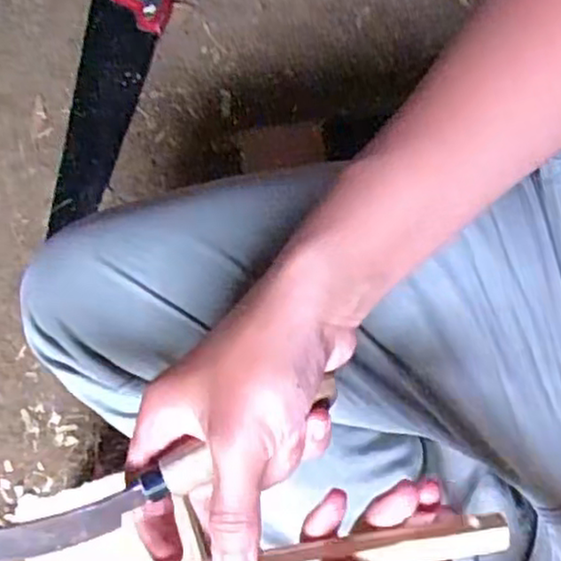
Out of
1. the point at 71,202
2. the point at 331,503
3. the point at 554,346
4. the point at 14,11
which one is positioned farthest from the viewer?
the point at 14,11

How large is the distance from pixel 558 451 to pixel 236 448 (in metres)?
0.209

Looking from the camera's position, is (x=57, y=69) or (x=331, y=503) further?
(x=57, y=69)

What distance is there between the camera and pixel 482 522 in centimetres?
32.3

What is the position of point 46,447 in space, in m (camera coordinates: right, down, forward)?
(-0.213, 0.151, 0.643)

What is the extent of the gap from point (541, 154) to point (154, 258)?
0.228 m

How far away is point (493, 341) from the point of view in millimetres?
428

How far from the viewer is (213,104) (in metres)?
0.746

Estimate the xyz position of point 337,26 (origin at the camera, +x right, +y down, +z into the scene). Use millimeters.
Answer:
(63, -284, 766)

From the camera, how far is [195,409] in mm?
314

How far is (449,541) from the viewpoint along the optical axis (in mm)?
319

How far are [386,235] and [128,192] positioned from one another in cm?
45.8

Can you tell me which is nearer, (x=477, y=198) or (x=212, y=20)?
(x=477, y=198)

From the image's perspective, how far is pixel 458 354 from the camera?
42.9 centimetres

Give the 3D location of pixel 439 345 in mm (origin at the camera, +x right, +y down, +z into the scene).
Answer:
(95, 38, 432)

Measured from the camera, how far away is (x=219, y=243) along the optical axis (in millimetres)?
435

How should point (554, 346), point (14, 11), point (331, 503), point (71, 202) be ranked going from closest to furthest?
point (331, 503) < point (554, 346) < point (71, 202) < point (14, 11)

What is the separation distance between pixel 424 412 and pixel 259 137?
40.7cm

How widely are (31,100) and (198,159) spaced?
19.0 cm

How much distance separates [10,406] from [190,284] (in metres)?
0.320

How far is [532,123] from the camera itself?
0.331m

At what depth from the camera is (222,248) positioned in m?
0.433

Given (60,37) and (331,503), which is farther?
(60,37)
